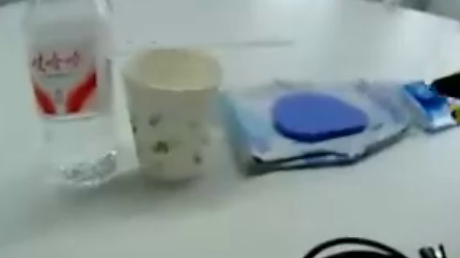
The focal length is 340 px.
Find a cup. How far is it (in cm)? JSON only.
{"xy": [164, 112], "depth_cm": 19.5}
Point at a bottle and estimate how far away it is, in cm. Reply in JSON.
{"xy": [69, 42], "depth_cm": 15.4}
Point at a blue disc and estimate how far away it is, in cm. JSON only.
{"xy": [306, 117], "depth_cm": 32.7}
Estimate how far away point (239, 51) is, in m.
0.476
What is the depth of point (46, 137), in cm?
19.0
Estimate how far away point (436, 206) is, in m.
0.271
